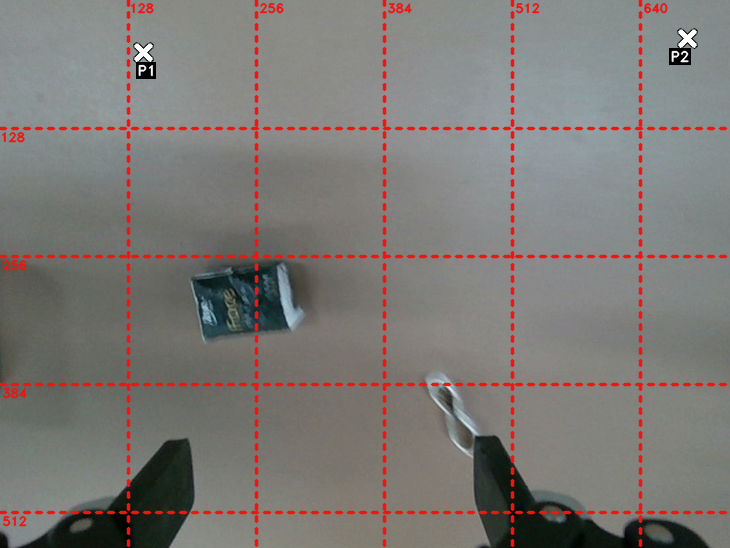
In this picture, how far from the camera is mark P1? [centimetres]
35.8
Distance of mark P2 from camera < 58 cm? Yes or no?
Yes
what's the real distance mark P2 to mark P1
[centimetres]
39.1
